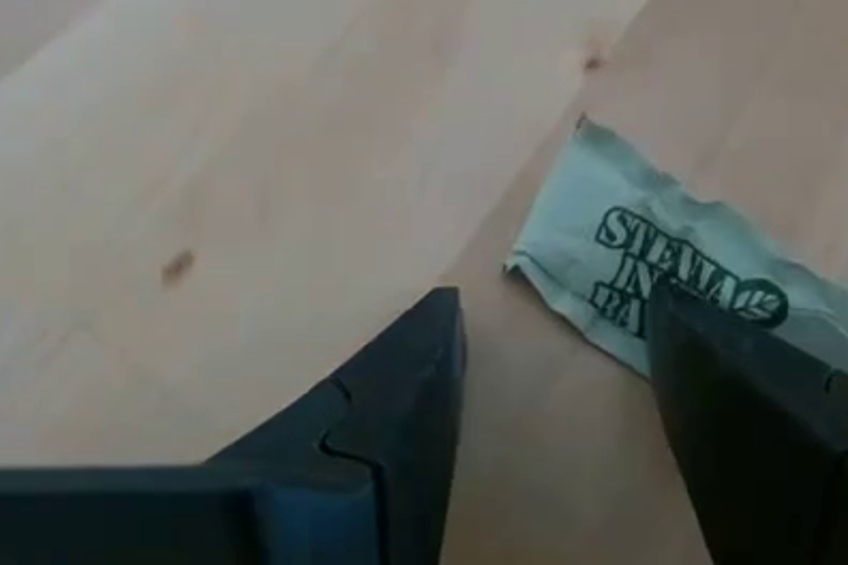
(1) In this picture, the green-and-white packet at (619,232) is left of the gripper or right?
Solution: Right.
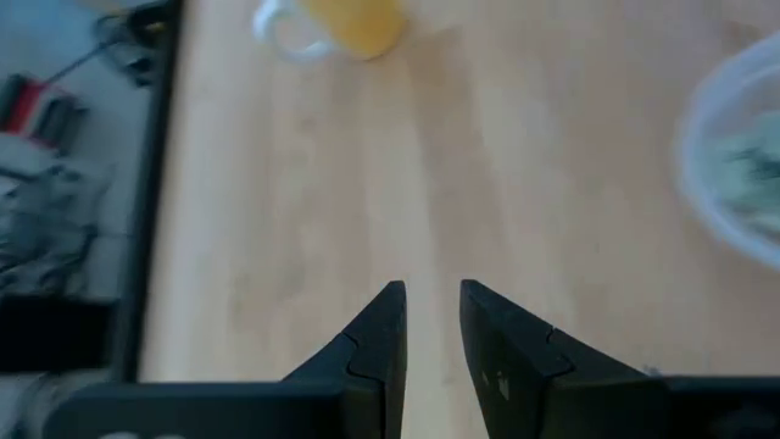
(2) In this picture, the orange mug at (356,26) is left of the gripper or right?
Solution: Left.
